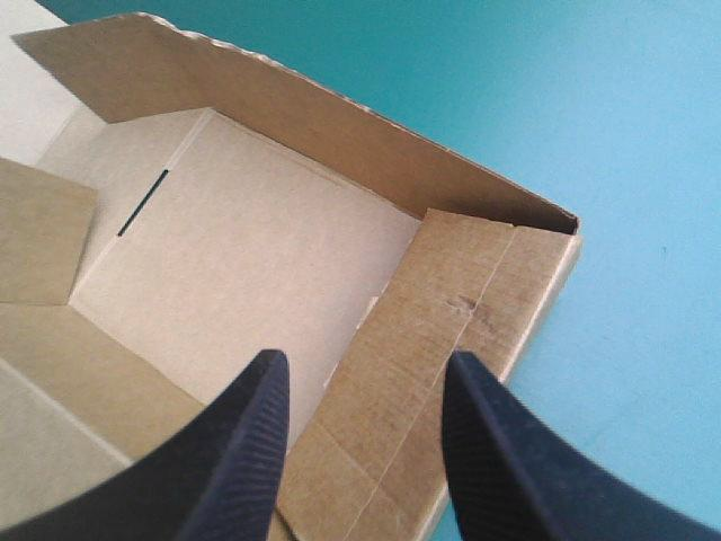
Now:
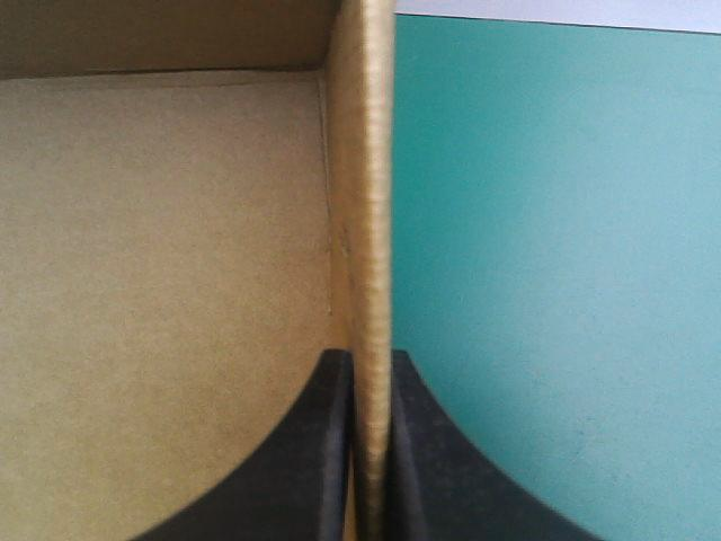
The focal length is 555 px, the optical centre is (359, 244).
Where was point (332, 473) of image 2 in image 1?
on the gripper
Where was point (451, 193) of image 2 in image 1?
[405, 63]
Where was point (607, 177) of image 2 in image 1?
[566, 76]
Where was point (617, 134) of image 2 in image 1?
[588, 33]
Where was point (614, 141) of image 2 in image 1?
[583, 40]
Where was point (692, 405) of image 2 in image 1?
[585, 309]
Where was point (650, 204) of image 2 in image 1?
[600, 111]
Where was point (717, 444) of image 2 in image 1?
[598, 348]
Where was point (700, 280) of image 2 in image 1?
[626, 194]
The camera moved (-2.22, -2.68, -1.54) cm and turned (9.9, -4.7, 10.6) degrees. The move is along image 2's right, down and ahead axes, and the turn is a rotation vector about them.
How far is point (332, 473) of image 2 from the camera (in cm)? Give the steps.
Same point in image 1: it moves with the camera, so can't triangulate
Estimated depth ≈ 7.5 cm
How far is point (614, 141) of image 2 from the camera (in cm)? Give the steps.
Same point in image 1: (583, 40)
Lens distortion: small
With the camera's turn undone = (583, 40) rotated by (-9.9, 4.7, -10.6) degrees = (591, 98)
Shift in y = 98 − 141 = -43 px
Pixels from centre = 98 − 244 = -146 px
Depth = (focal length × move down − pixels from centre × move ahead) / shift = (555 × (-2.68) − (-146) × (-1.54)) / (-43) = (-1487.4 − 224.84) / (-43) = -1712.24 / (-43) = 39.8 cm
